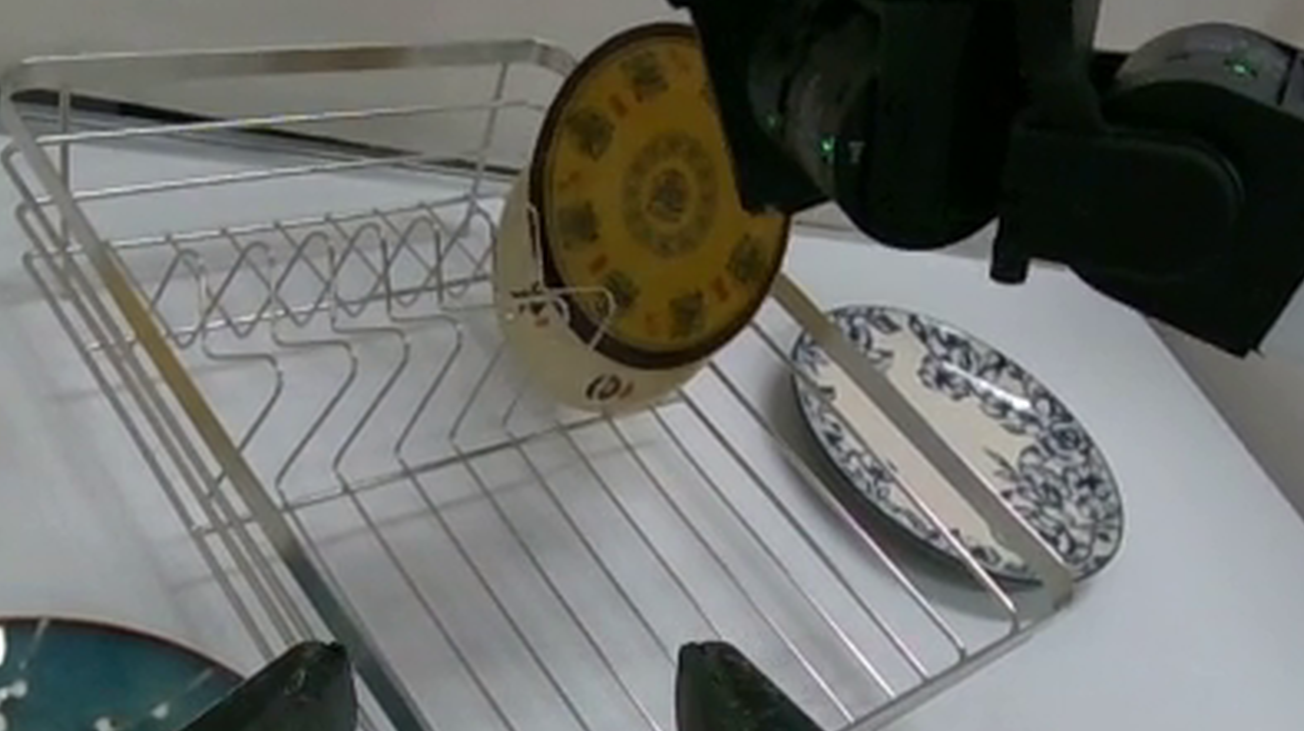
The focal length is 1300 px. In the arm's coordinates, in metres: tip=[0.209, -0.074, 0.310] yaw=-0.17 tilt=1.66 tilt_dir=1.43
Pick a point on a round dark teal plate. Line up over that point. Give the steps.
Round dark teal plate: pixel (1, 716)
Going straight down, the gripper lands: below the picture
Error right in the picture ≈ -0.092 m
Error up in the picture ≈ 0.168 m
Picture right, in the arm's axes = (cos(yaw), sin(yaw)) = (cos(-0.17), sin(-0.17)) = (0.986, -0.169)
Picture up, in the arm's axes = (-sin(yaw), cos(yaw)) = (0.169, 0.986)
Move = error right · picture right + error up · picture up = -0.092 · (0.986, -0.169) + 0.168 · (0.169, 0.986) = (-0.062, 0.181) m
Goal = tip + move = (0.209, -0.074) + (-0.062, 0.181) = (0.147, 0.107) m
Length of the move = √((-0.062)² + 0.181²) = 0.191 m
Lined up before moving (within 0.02 m)? 0.191 ≥ 0.02, so no
